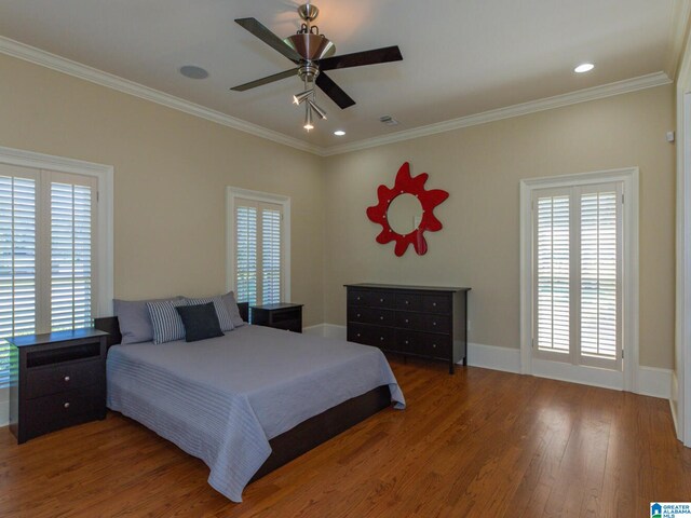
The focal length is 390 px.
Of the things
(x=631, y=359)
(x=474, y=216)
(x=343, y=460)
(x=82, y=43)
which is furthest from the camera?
(x=474, y=216)

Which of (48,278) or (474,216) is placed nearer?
(48,278)

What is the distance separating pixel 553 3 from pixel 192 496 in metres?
3.88

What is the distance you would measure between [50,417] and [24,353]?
0.54 m

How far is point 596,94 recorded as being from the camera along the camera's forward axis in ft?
13.1

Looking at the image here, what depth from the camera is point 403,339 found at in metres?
4.79

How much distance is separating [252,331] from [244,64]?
2587 mm

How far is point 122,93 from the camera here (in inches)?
152

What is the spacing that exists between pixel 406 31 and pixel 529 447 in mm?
3197

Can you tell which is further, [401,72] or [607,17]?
[401,72]

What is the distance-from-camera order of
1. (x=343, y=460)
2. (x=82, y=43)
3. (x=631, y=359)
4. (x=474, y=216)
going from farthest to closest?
1. (x=474, y=216)
2. (x=631, y=359)
3. (x=82, y=43)
4. (x=343, y=460)

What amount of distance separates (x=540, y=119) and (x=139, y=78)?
4.20m

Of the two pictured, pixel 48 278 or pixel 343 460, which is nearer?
pixel 343 460

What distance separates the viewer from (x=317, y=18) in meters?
2.80

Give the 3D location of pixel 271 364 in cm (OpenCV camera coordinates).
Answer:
(-56, 80, 295)

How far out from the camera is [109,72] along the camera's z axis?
366cm

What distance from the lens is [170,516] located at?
6.71 ft

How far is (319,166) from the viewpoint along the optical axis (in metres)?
6.22

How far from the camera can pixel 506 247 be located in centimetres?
457

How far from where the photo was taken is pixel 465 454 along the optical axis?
2.69 m

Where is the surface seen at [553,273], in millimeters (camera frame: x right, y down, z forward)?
(2272, 159, 4262)

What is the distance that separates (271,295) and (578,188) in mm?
3932

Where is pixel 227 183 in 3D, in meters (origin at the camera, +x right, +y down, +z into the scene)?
(-1.47, -0.93, 4.85)
